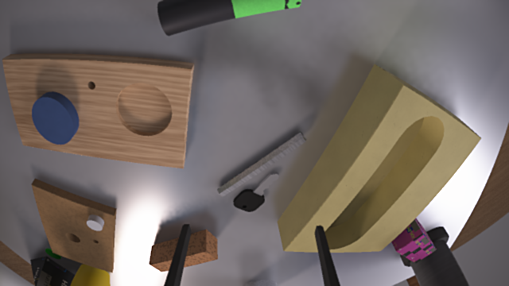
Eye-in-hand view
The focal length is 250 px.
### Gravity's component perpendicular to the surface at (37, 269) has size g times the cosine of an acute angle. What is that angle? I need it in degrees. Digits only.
89

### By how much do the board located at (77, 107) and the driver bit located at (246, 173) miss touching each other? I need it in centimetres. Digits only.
3.3

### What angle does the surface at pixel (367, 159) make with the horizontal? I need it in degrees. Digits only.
0

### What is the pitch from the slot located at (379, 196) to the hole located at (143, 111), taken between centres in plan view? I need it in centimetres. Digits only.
16.9

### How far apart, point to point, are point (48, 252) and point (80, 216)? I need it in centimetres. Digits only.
15.3

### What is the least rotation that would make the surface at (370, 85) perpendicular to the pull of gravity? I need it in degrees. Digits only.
90

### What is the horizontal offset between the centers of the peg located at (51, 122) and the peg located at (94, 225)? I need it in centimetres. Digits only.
10.8

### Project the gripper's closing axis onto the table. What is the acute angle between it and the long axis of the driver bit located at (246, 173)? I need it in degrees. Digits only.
39

